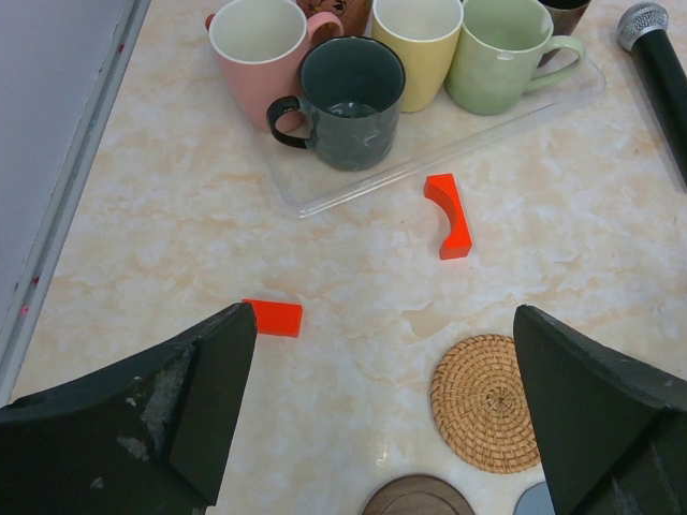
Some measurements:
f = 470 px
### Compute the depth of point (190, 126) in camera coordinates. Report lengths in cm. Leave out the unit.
48.4

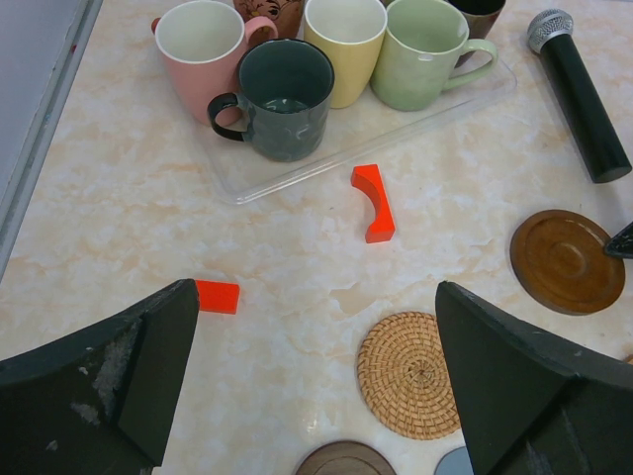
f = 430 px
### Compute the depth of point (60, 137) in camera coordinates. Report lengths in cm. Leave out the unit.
45.5

